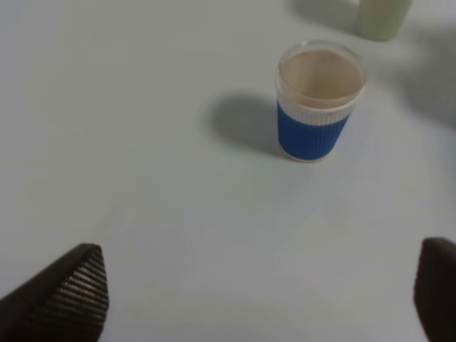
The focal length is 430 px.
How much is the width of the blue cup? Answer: About 4.0 cm across.
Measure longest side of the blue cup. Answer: Around 7.0 cm, longest side.
